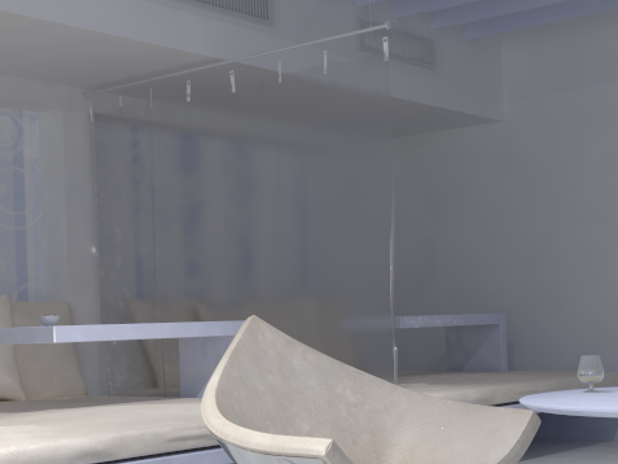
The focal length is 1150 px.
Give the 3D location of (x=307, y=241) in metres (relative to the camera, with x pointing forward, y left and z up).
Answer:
(5.14, 0.00, -0.04)

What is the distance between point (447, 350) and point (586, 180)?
1362 millimetres

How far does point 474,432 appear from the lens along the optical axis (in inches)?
126

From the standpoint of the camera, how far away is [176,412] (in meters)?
4.36

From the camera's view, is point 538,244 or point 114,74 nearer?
point 114,74

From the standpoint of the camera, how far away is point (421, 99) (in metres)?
6.81

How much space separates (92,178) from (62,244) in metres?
0.38

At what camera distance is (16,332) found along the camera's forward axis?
4.66 metres

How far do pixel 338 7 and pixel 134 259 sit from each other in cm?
175

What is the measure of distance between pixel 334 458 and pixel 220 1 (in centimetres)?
347

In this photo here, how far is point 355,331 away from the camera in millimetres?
4923

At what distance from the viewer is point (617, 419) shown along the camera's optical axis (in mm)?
6397

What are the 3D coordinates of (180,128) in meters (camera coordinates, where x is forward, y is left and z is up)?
(5.72, 0.62, 0.50)

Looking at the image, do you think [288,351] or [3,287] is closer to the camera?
[288,351]

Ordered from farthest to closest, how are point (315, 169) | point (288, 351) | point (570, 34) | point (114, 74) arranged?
1. point (570, 34)
2. point (114, 74)
3. point (315, 169)
4. point (288, 351)

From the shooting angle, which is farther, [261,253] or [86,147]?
[86,147]

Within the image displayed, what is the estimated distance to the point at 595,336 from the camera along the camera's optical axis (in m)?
6.97

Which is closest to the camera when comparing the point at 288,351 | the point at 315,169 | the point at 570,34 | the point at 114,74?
the point at 288,351

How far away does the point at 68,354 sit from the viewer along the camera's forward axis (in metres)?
5.83

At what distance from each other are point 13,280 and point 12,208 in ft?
1.23

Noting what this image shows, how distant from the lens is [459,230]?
25.2ft

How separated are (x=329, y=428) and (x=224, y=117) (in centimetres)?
255

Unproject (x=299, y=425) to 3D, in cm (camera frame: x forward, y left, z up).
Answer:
(320, 3, -54)
